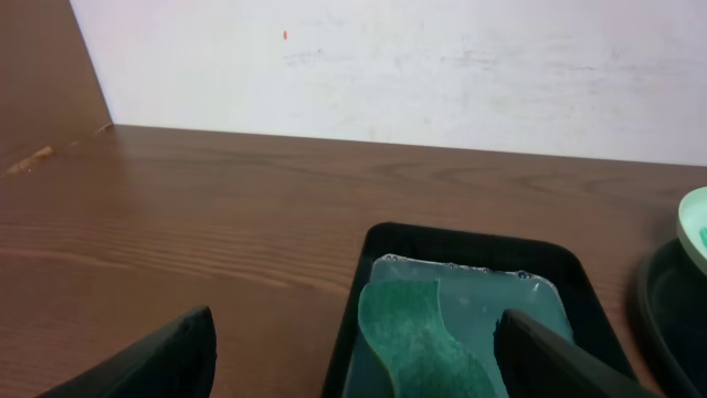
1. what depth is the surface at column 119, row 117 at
I'd estimate 0.654m.
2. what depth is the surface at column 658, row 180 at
I'd estimate 0.510m.
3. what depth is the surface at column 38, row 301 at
I'd estimate 0.308m.
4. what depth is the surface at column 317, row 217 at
I'd estimate 0.424m.
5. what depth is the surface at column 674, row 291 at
I'd estimate 0.322m.
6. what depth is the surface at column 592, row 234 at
I'd estimate 0.402m.
